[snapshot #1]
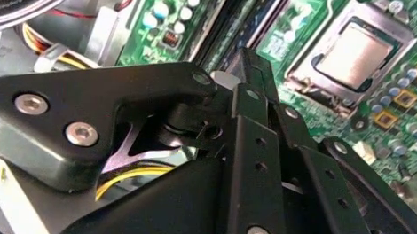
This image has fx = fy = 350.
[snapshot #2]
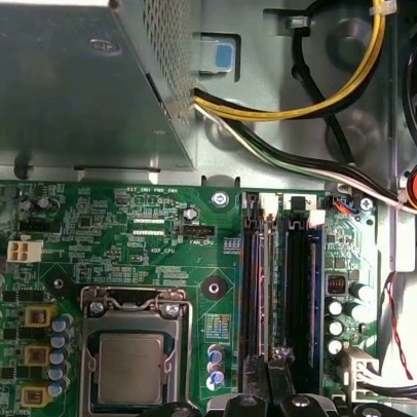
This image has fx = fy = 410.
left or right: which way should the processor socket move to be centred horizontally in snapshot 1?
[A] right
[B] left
[B]
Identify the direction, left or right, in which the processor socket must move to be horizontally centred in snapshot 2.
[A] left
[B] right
[B]
